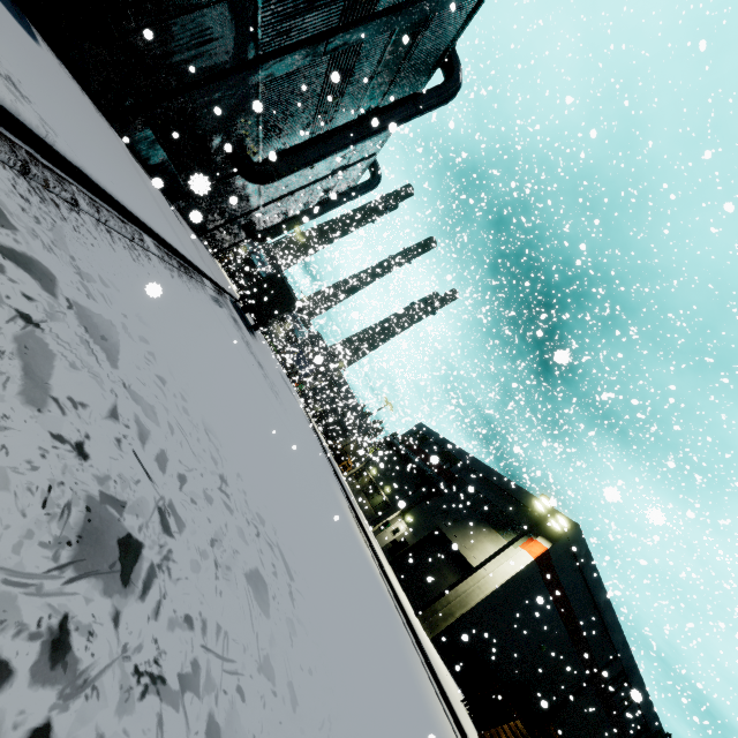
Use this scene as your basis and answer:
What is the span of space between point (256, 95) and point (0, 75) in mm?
12518

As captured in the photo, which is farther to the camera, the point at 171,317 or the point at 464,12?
the point at 464,12

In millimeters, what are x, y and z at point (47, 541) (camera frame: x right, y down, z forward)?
(-1294, 694, 1486)

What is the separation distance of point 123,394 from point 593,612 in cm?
3065

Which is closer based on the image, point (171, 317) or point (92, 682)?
point (92, 682)

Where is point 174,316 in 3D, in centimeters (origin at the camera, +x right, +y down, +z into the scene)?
(-316, -85, 600)

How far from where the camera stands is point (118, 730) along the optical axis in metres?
1.33

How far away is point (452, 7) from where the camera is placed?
7.82 meters

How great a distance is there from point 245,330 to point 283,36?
48.4ft

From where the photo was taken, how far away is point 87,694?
129 cm

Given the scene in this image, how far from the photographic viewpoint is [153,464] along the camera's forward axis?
2.64m

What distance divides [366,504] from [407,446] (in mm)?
8432

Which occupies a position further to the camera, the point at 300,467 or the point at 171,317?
the point at 300,467

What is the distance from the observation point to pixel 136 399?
2965mm

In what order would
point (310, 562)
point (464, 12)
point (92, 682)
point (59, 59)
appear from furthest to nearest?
point (464, 12) → point (59, 59) → point (310, 562) → point (92, 682)

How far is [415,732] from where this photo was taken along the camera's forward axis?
586 centimetres

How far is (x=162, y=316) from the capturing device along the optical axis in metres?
5.21

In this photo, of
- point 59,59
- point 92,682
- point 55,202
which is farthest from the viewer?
point 59,59

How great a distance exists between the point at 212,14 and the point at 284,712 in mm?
13633

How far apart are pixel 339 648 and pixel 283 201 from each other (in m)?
29.2

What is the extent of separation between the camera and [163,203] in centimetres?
1330

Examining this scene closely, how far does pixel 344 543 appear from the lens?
10617 millimetres

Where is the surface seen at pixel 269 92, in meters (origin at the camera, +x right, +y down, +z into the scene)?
(-3.75, -10.38, 13.88)
